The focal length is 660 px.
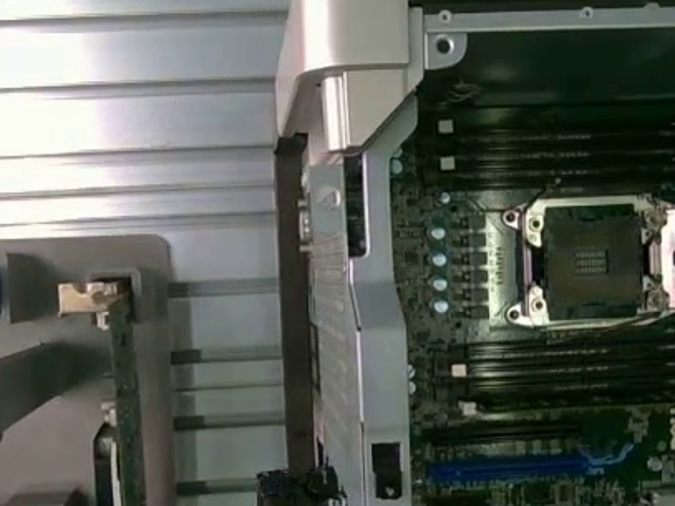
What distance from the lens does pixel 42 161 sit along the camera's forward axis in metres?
0.371

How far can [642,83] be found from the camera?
35.8 centimetres

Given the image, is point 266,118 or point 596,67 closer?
point 596,67

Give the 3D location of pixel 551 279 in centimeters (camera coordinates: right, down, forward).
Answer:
(12.2, 1.6, 39.1)

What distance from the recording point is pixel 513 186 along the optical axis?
0.389 meters

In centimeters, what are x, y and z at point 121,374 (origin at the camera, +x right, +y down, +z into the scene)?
(-10.4, 5.8, 30.4)

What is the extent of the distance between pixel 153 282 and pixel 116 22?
0.154m

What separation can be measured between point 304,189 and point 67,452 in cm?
20.6

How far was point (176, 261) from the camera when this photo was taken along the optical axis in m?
0.381

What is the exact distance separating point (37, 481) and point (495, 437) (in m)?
0.269

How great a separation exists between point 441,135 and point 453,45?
14.3 centimetres

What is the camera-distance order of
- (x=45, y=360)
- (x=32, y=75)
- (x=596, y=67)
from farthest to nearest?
1. (x=32, y=75)
2. (x=45, y=360)
3. (x=596, y=67)

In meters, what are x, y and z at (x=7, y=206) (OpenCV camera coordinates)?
(-0.194, -0.028, 0.367)

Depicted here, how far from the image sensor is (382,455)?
0.223m

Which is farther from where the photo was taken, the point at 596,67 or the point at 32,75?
the point at 32,75

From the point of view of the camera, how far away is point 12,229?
0.367m

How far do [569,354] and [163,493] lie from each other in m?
0.251

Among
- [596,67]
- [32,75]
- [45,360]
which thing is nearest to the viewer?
[596,67]

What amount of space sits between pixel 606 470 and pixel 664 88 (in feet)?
0.712

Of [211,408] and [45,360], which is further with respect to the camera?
[211,408]

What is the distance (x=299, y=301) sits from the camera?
37.1cm

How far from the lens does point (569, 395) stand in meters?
0.389

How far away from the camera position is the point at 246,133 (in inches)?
15.25
